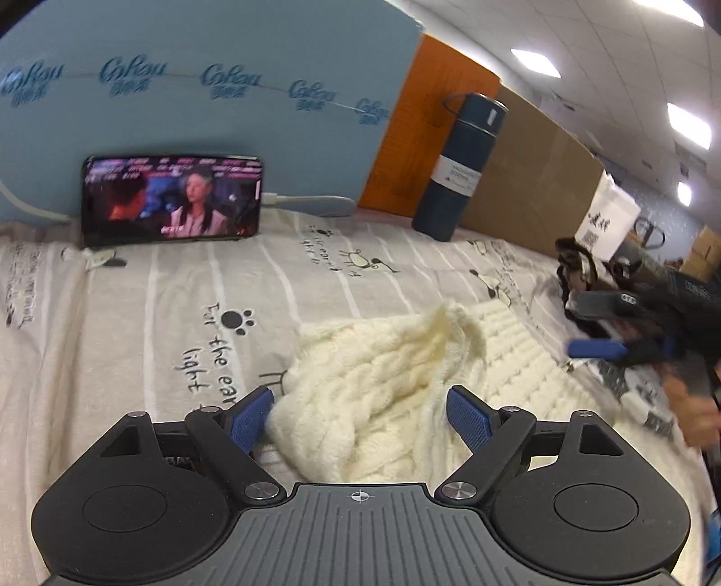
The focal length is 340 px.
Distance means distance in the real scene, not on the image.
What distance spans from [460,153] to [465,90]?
12.7cm

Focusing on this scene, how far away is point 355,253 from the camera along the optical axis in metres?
0.332

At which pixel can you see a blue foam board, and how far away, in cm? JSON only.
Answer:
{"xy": [203, 90], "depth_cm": 20.8}

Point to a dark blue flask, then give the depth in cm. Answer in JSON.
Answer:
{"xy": [460, 167], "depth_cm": 41.6}

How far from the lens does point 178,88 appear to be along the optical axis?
0.192 metres

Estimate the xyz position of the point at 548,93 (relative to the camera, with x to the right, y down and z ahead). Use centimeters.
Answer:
(313.3, -363.7, 413.9)

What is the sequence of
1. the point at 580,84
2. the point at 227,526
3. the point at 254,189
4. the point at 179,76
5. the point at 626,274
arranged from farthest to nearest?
the point at 580,84 > the point at 626,274 > the point at 254,189 > the point at 179,76 > the point at 227,526

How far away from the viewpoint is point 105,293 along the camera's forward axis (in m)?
0.160

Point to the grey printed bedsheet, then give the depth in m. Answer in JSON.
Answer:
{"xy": [158, 325], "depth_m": 0.161}

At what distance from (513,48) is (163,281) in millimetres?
5053

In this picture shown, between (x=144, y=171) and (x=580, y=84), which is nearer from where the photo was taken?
(x=144, y=171)

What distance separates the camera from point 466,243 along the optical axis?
0.477 meters

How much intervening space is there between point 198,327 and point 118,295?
2.32 inches

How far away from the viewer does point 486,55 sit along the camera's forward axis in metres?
3.689

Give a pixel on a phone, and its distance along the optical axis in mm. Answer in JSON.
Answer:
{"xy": [171, 201], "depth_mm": 230}

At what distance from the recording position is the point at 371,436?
12.6cm

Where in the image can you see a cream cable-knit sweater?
(383, 383)

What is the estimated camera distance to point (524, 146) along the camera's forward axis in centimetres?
51.9

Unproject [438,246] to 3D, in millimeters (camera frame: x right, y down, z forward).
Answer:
(101, -84, 435)

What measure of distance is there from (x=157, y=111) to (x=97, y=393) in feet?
0.700

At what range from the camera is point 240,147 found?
0.266m

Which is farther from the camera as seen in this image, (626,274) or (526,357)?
(626,274)
